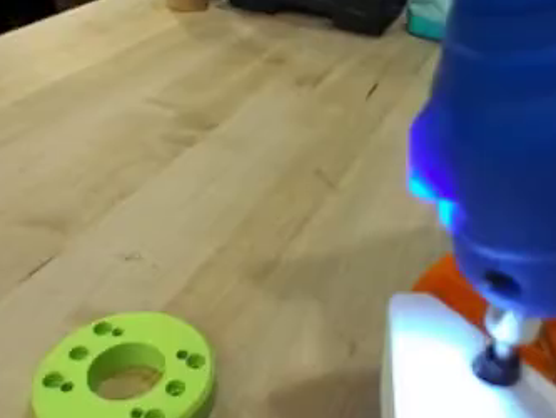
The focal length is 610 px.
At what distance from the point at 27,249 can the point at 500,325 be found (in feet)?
1.212

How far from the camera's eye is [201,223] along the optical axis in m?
0.459

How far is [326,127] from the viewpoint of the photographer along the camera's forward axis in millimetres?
595

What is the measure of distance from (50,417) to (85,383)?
2.2cm

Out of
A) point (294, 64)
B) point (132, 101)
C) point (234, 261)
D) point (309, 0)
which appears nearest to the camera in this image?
point (234, 261)

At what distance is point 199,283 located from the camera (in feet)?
1.334

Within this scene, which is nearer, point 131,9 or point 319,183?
point 319,183

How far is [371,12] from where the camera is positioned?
80.1cm

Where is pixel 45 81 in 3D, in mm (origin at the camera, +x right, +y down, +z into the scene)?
(-227, -127, 643)

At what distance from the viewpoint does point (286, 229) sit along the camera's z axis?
1.500 ft

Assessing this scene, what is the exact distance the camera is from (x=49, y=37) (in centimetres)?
73.9

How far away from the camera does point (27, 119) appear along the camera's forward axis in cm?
57.6

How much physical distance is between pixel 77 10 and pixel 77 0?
170.0cm

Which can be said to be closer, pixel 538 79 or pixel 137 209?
pixel 538 79

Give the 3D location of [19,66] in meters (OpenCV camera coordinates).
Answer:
(-0.262, -0.146, 0.669)

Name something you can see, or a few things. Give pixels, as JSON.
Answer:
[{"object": "bright green ring disc", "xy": [126, 387]}]

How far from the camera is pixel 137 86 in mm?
645

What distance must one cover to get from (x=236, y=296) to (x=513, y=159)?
0.305 meters
